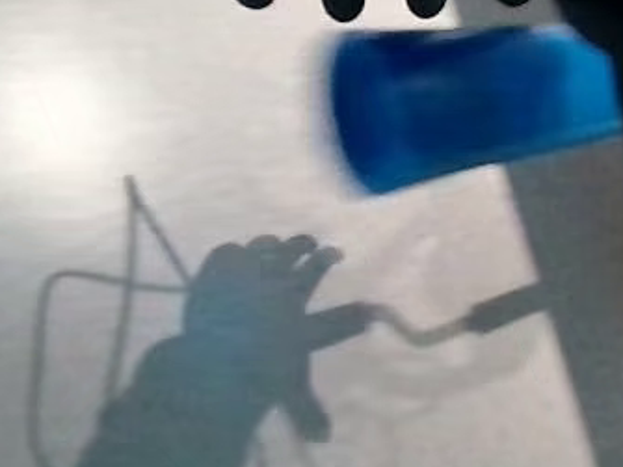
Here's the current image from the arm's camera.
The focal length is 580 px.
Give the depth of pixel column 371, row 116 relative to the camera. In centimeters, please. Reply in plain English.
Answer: The camera is separated from pixel column 371, row 116 by 12.4 cm.
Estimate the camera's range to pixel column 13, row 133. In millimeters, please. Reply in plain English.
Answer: In this image, the depth of pixel column 13, row 133 is roughly 369 mm.
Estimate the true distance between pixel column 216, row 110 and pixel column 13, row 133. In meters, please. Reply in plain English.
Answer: The straight-line distance between pixel column 216, row 110 and pixel column 13, row 133 is 0.114 m.
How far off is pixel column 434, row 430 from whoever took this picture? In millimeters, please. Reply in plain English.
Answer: Looking through the camera, pixel column 434, row 430 is about 408 mm away.
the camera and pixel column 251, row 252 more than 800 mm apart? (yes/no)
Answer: no
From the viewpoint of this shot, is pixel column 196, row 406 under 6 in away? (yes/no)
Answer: no
